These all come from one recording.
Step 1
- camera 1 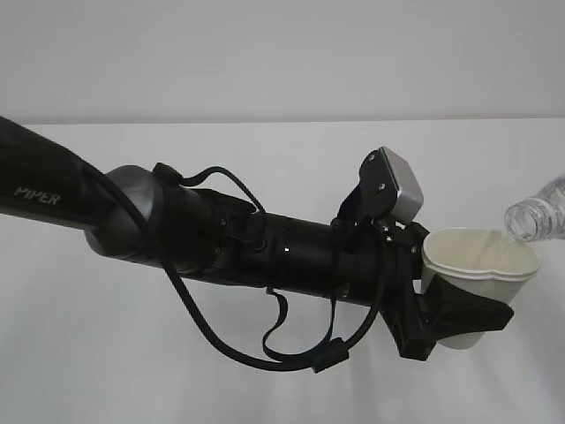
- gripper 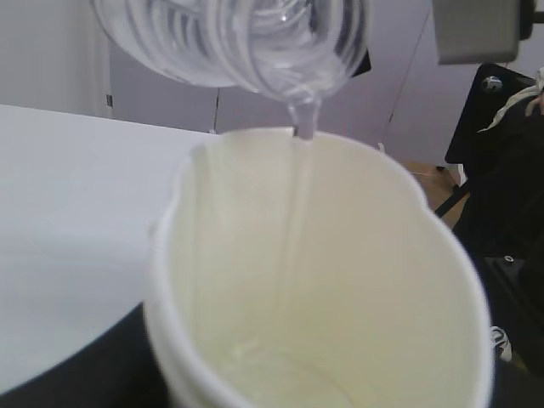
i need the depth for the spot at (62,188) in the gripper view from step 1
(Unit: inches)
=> 14.1 inches
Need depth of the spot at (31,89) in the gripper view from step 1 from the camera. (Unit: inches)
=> 39.0 inches
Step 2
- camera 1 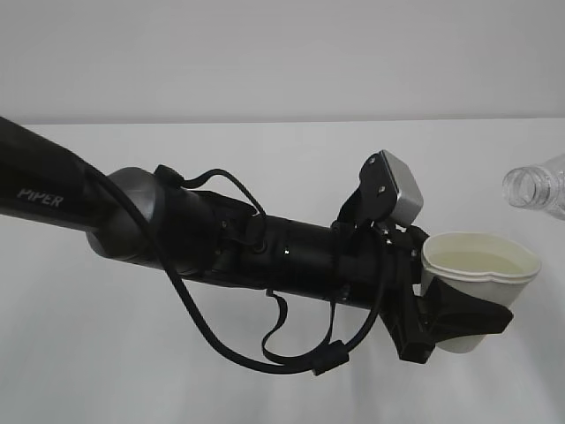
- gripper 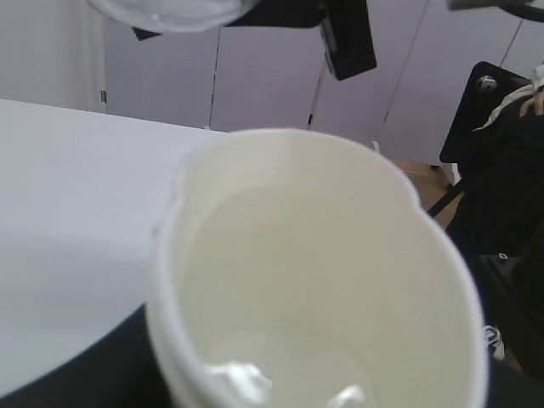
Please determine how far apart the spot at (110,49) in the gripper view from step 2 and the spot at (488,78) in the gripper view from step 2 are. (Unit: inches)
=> 46.8 inches
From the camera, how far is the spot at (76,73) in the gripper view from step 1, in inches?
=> 47.9 inches
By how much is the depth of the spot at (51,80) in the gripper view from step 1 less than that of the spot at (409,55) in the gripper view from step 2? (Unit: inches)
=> 21.9 inches
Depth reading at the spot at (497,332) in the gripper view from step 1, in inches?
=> 11.5 inches
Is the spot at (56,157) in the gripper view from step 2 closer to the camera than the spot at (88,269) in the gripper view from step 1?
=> no
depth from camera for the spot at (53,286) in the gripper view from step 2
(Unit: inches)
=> 10.4 inches
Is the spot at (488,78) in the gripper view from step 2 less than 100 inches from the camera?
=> yes
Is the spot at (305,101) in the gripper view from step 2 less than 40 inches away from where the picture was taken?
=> no
